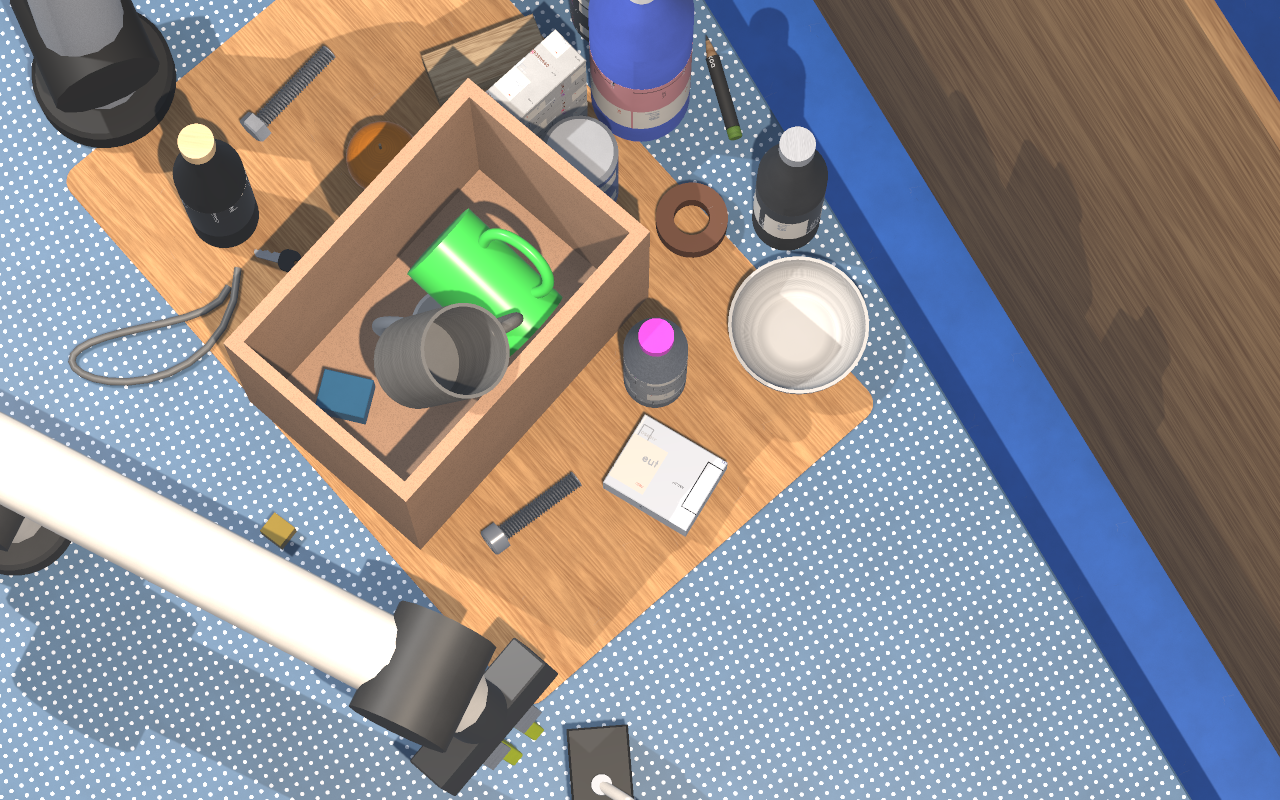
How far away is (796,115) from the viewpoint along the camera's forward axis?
13.247 feet

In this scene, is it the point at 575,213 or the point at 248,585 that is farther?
the point at 575,213

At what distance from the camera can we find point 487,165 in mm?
3273

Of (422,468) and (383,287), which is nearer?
(422,468)

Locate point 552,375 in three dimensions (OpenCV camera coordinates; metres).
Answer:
(-0.074, -0.021, 3.173)

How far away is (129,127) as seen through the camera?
10.782 ft

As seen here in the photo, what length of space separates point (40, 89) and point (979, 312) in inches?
45.03

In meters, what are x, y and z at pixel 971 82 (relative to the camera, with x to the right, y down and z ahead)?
(0.319, -0.305, 3.607)

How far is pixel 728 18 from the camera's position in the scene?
159.89 inches

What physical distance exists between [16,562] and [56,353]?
7.72 inches

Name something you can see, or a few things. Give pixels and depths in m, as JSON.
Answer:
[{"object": "block", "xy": [481, 57], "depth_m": 3.311}]

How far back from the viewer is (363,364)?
327.4 cm

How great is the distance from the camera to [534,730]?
310.2 cm

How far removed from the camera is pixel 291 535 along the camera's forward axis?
323.7 centimetres

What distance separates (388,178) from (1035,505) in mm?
1103

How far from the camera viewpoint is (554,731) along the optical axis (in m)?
3.210

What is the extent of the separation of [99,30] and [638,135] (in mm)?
494

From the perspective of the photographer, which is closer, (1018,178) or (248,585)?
(248,585)
